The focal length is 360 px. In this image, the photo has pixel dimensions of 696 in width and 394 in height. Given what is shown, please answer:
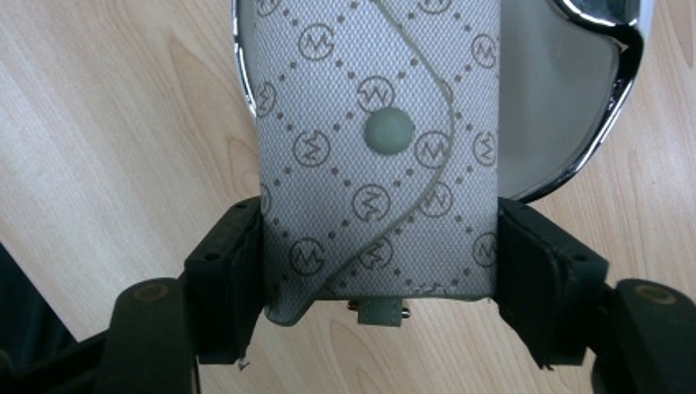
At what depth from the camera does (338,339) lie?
0.23 m

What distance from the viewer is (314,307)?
0.22 m

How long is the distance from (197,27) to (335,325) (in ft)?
0.61

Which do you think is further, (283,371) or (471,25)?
(283,371)

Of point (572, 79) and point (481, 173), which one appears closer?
point (481, 173)

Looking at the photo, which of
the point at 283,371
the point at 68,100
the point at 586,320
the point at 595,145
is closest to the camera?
the point at 586,320

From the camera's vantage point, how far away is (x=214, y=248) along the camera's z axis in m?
0.07

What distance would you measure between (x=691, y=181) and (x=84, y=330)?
1.304 feet

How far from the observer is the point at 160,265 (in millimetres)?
200

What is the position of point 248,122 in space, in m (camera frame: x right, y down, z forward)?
(-0.053, -0.040, 0.192)

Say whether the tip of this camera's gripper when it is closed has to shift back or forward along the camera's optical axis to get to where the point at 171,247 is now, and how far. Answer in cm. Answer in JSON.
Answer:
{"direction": "forward", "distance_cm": 8.6}

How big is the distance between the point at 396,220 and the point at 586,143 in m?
0.07

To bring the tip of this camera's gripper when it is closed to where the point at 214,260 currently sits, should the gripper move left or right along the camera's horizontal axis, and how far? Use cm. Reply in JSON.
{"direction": "left", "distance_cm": 3.4}

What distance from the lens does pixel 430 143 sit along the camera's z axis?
0.260 feet

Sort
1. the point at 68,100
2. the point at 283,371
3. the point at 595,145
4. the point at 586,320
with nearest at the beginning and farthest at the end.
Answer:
the point at 586,320
the point at 595,145
the point at 68,100
the point at 283,371

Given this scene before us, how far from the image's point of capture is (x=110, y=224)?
191 mm

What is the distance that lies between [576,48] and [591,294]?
8.6 cm

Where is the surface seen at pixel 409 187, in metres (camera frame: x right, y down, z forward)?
(0.014, -0.002, 0.080)

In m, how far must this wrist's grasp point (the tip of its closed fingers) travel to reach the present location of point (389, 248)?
0.03

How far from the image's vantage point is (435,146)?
8.0 centimetres

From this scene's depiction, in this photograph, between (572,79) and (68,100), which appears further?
(68,100)

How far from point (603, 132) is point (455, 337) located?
17.3 cm

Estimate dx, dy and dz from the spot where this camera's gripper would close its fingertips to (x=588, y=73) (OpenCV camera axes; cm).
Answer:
(6.8, -4.6, 0.0)

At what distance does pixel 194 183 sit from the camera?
0.636 feet

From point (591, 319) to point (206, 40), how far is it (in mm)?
194

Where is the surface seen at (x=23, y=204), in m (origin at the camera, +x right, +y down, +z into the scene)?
(-0.167, 0.004, 0.183)

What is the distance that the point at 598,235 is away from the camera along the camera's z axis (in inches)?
9.47
